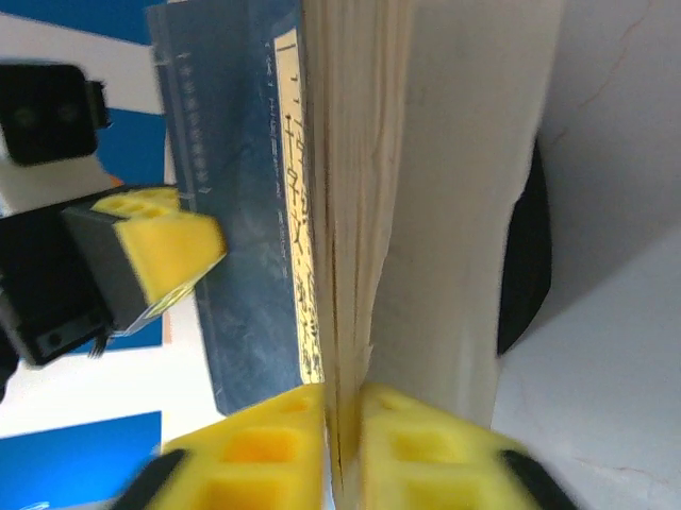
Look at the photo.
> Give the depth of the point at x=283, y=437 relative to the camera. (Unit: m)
0.072 m
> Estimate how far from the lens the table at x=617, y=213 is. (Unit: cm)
21.1 cm
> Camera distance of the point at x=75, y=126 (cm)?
19.5 cm
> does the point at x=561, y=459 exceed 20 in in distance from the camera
No
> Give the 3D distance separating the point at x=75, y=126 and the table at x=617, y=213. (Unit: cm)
26.9 cm
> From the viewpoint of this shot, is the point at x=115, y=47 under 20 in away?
No
